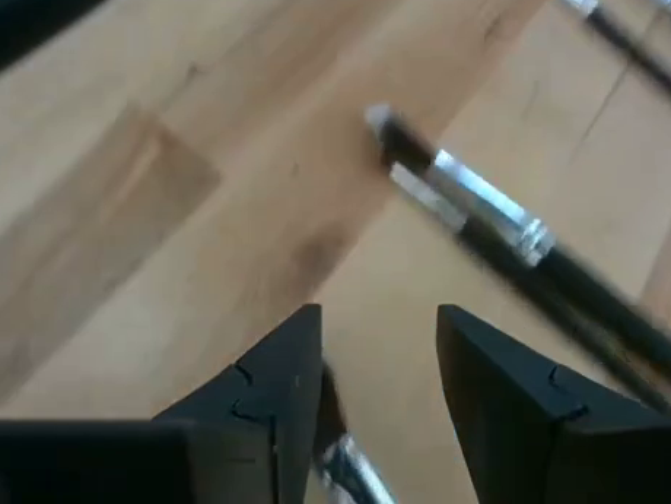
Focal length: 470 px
gap fingertips the silvery brush ferrule at x=352, y=468 ... 0.045 m.
